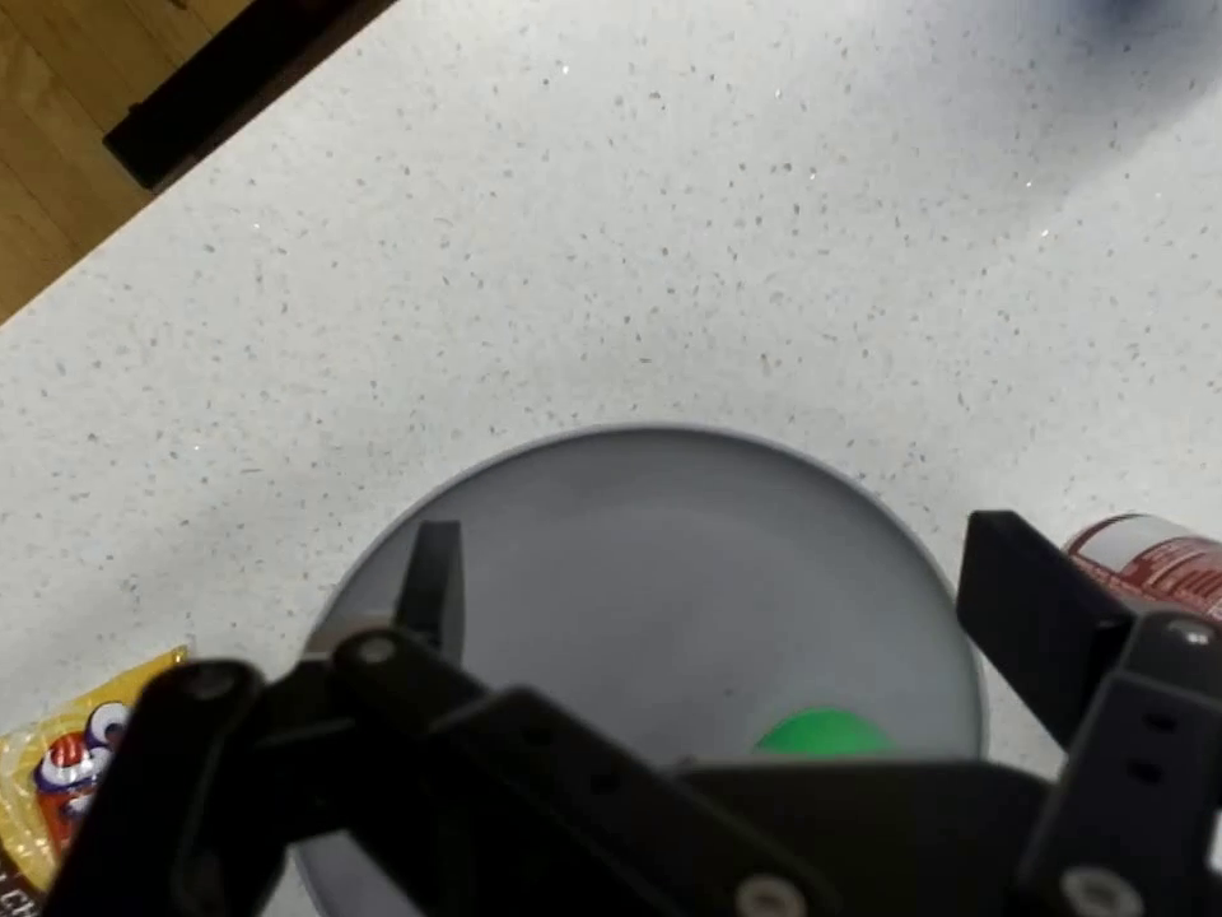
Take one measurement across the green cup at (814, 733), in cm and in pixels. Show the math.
True size ~ 4.6 cm
Opposite edges: (765, 733), (884, 733)
Size in the image = 884 - 765 = 119 px
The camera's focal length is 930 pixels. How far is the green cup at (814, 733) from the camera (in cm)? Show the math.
Depth = focal length * true size / size in the image = 930 * 4.6 / 119 = 35.9 cm
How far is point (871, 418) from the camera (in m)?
0.341
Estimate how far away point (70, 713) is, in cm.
34.1
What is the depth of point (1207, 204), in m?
0.331
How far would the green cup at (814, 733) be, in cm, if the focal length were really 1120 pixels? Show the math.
Depth = focal length * true size / size in the image = 1120 * 4.6 / 119 = 43.3 cm
